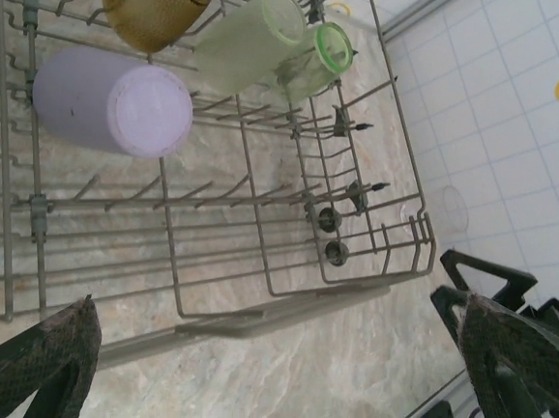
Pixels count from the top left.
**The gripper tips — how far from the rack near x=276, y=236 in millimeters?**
393 mm

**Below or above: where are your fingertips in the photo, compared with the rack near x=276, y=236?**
below

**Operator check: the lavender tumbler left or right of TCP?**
left

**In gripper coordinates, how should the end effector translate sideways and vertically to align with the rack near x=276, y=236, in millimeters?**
3 mm left and 207 mm down

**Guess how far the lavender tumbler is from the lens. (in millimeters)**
233 mm

